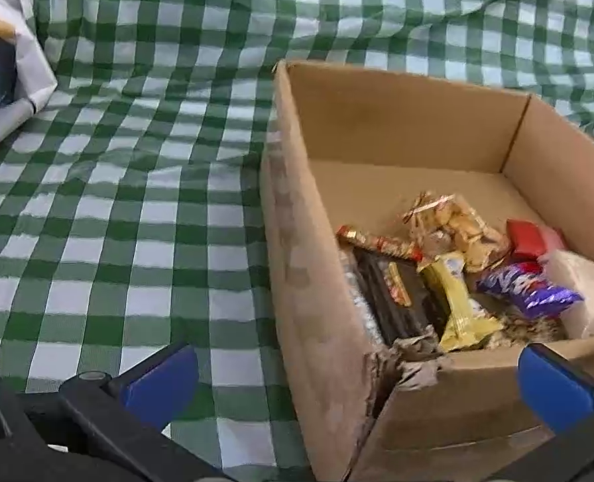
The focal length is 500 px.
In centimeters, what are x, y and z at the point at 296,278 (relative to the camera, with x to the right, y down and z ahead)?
(0.0, 2.1, 27.7)

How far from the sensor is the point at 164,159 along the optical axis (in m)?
0.501

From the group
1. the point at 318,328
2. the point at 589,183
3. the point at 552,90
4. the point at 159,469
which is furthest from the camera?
the point at 552,90

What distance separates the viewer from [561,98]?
2.199 feet

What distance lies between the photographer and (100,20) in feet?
1.898

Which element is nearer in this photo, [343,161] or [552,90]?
[343,161]

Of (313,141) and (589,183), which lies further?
(313,141)

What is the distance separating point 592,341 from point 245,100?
550mm

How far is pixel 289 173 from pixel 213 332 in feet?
0.408

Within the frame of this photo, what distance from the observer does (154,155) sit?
0.503m

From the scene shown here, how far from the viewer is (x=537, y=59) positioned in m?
0.692

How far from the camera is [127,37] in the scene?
0.600 m

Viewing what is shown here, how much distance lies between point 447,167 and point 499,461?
363 millimetres

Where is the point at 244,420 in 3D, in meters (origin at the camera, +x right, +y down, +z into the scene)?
(-0.033, 0.108, 0.284)

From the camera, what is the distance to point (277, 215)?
1.154 ft

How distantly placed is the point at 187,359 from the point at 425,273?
24.2 centimetres

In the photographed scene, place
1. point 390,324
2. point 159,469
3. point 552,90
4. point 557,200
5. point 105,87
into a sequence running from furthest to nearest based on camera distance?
point 552,90, point 105,87, point 557,200, point 390,324, point 159,469

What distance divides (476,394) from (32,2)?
2.081 feet

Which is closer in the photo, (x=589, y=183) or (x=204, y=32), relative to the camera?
(x=589, y=183)

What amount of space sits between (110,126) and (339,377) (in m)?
0.452

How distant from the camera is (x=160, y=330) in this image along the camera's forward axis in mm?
330

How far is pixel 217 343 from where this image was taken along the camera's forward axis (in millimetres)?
330

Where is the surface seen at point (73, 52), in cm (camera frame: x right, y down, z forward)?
(-31.5, -25.4, 59.6)
